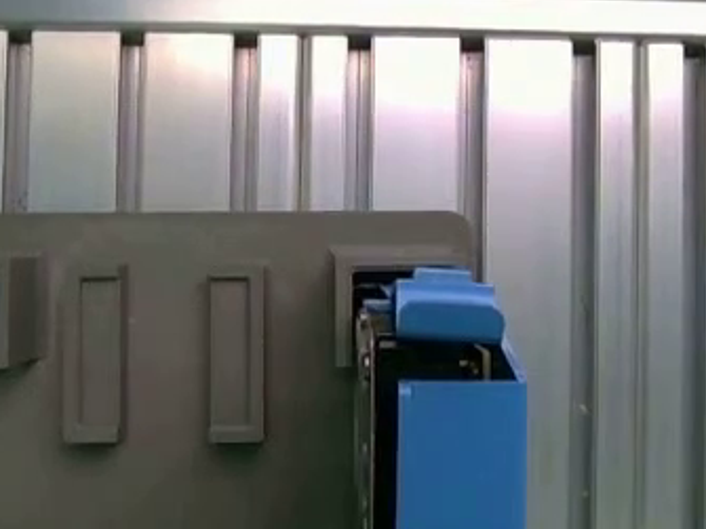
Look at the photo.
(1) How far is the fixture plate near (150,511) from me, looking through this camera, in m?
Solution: 0.282 metres.
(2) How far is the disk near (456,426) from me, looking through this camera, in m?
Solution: 0.127 metres.
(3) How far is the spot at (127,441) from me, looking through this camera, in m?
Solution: 0.281 metres.
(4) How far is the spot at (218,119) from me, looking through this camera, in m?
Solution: 0.286 metres.
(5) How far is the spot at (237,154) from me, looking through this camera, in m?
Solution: 0.287 metres.
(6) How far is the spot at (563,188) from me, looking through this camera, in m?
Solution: 0.289 metres.
